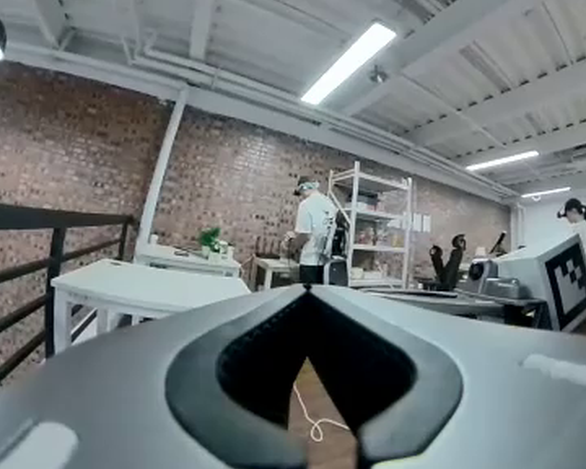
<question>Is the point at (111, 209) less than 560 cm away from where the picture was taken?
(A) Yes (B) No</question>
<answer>(A) Yes</answer>
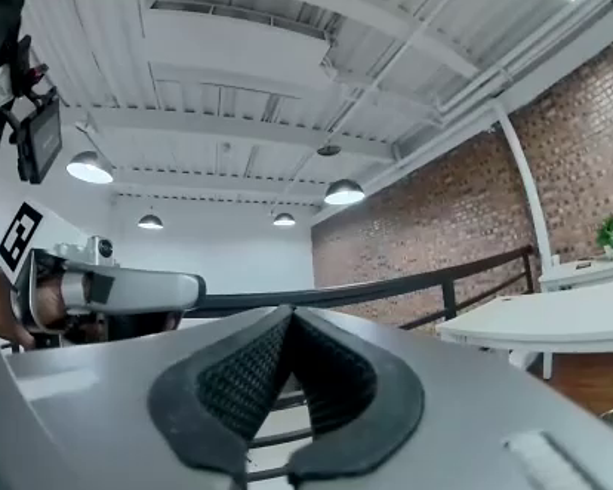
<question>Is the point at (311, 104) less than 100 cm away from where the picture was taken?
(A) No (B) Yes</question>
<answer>(A) No</answer>
